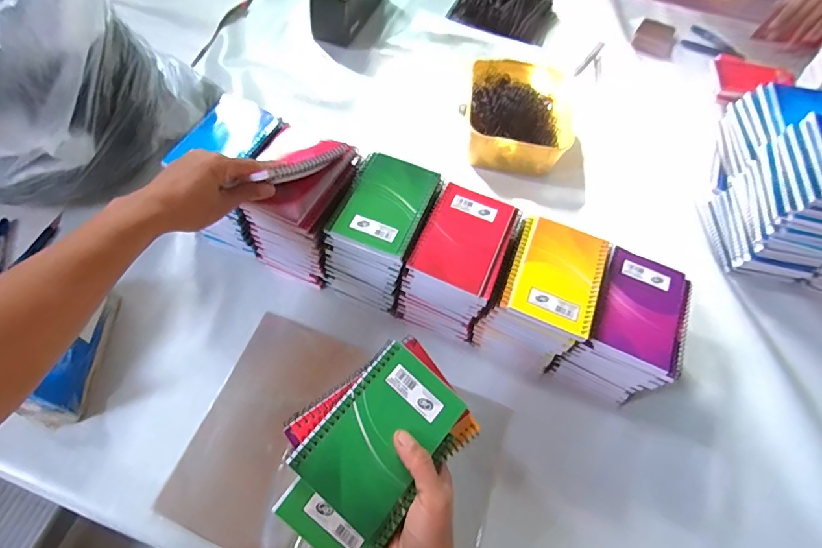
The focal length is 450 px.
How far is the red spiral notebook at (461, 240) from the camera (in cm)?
49.5
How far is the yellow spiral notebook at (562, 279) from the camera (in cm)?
48.5
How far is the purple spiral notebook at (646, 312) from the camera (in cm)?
48.8
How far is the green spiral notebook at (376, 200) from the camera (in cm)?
51.3
